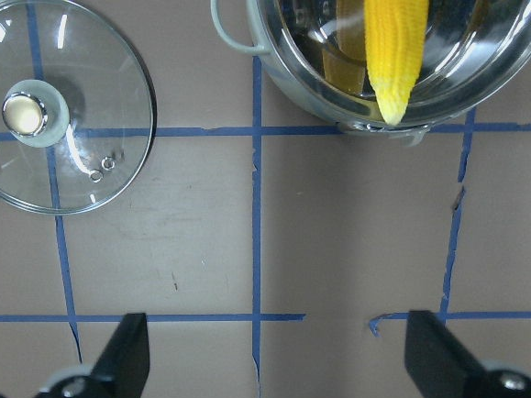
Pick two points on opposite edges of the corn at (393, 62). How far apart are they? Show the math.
Actual size ~ 3.8 cm
Endpoints: (367, 62), (421, 62)
Apparent size = 421 - 367 = 54 px
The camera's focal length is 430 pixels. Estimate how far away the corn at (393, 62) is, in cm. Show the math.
Distance from the camera = focal length * actual size / apparent size = 430 * 3.8 / 54 = 30.3 cm
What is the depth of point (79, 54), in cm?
44.6
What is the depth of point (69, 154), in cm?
47.3
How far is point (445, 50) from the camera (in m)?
0.395
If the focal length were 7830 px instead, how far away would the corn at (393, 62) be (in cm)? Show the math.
Distance from the camera = focal length * actual size / apparent size = 7830 * 3.8 / 54 = 551.0 cm
